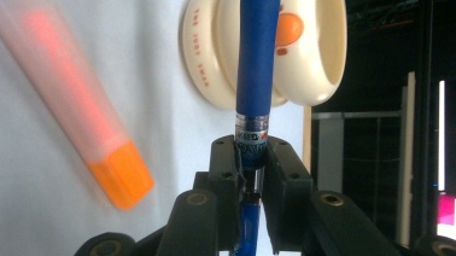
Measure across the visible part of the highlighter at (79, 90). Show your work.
True span ≈ 3.0 cm
Endpoints: (50, 110), (97, 79)
Span in the image = √((97 − 50)² + (110 − 79)²) = 56 px
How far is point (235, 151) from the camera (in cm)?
9.2
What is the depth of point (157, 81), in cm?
18.5
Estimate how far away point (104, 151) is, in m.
0.138
